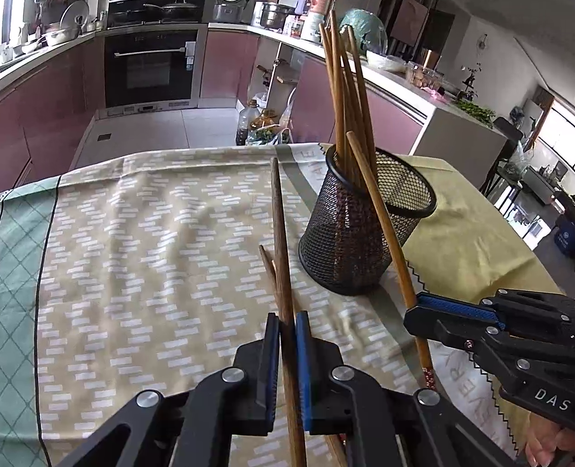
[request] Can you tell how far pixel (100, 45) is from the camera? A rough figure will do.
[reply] ~1372 mm
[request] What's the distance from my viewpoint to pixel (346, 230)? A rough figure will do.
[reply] ~193 mm
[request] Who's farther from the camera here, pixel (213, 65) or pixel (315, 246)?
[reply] Pixel (213, 65)
